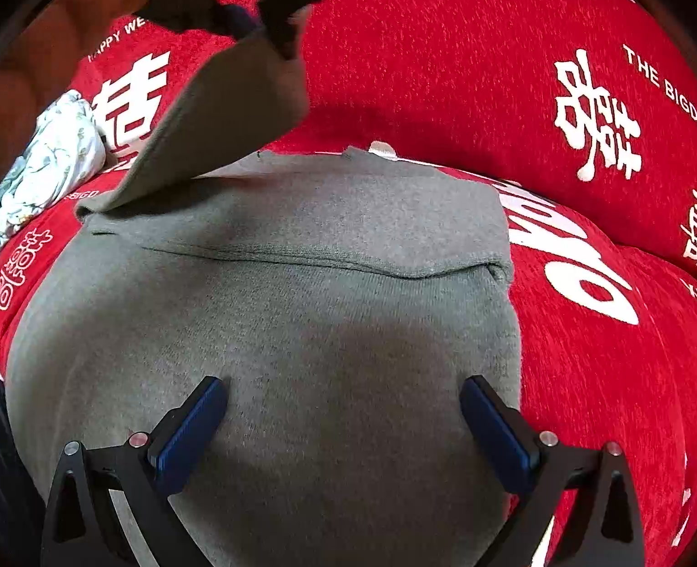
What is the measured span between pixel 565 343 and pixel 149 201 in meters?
0.365

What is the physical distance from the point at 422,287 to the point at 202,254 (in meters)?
0.140

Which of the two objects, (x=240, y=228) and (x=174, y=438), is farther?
(x=240, y=228)

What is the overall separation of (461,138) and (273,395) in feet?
1.123

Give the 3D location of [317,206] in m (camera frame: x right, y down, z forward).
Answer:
(-0.023, -0.057, 0.201)

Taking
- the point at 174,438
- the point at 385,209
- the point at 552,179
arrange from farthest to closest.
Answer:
the point at 552,179
the point at 385,209
the point at 174,438

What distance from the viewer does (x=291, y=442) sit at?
3.64 inches

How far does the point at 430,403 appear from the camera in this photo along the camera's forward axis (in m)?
0.103

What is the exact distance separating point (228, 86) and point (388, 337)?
161 mm

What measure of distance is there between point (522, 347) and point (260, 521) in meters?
0.146

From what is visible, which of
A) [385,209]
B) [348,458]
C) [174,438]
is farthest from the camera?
[385,209]

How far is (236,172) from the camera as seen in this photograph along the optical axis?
289 mm

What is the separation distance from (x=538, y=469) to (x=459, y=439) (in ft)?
0.141

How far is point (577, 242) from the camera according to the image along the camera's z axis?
8.83 inches

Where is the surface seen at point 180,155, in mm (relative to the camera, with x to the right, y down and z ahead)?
(-109, -86, 147)

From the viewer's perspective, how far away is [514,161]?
292 mm

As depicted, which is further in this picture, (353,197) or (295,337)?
(353,197)

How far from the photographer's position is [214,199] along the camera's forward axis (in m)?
0.215

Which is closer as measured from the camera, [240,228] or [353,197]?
[240,228]

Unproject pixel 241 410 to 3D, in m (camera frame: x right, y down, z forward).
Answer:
(-0.044, 0.051, 0.100)

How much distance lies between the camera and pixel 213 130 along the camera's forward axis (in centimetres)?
14.0

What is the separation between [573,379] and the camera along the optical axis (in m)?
0.110

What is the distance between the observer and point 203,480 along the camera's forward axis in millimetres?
77
